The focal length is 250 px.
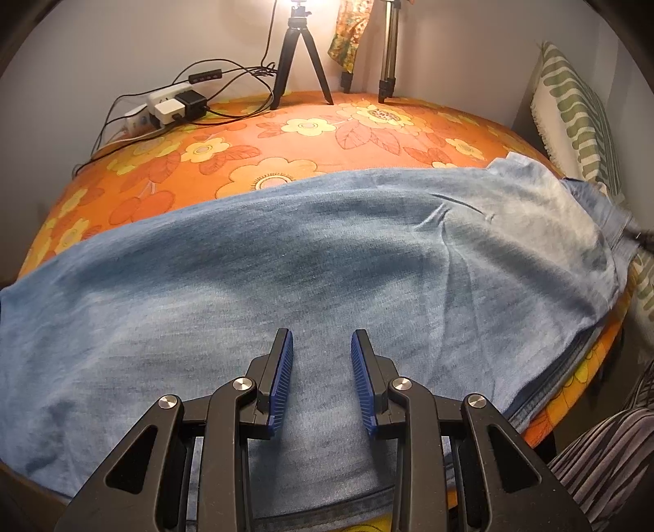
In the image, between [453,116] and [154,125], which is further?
[453,116]

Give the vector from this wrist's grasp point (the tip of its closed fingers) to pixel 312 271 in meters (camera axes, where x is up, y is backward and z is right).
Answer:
(0.034, -0.006, -0.005)

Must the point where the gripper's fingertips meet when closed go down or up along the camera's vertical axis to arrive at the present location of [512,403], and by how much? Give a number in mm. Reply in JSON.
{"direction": "down", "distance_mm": 36}

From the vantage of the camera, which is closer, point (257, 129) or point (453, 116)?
point (257, 129)

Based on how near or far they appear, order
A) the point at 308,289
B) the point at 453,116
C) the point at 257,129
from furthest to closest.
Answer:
the point at 453,116
the point at 257,129
the point at 308,289

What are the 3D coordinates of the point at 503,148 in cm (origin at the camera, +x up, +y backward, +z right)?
(23.8, -35.2, 35.6)

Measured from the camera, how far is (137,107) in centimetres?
30.7

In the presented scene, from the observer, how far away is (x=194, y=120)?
0.325 meters

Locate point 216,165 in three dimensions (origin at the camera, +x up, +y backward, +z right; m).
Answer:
(0.111, -0.234, -0.113)

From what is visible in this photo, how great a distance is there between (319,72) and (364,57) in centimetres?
15.8

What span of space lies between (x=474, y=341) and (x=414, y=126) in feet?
1.114

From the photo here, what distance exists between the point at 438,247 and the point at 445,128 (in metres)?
0.334

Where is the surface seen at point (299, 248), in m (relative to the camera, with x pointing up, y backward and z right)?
(0.012, -0.141, -0.013)

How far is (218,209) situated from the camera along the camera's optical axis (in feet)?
0.500

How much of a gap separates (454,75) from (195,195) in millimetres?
648

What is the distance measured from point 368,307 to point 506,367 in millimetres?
91

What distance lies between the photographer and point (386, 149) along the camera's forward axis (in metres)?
0.256

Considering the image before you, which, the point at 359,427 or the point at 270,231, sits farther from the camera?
the point at 270,231

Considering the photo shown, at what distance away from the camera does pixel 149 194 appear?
0.217 metres

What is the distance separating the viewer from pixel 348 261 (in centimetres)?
14.1

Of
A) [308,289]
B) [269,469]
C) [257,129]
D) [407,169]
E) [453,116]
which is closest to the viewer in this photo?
[269,469]

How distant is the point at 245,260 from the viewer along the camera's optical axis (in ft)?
0.450

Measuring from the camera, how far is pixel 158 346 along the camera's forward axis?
0.335ft

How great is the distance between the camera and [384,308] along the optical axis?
5.07 inches

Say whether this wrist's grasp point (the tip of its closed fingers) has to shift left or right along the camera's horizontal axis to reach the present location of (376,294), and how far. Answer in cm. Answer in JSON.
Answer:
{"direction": "right", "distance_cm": 3.0}

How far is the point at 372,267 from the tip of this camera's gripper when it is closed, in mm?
48

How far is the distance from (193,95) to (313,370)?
47.1 centimetres
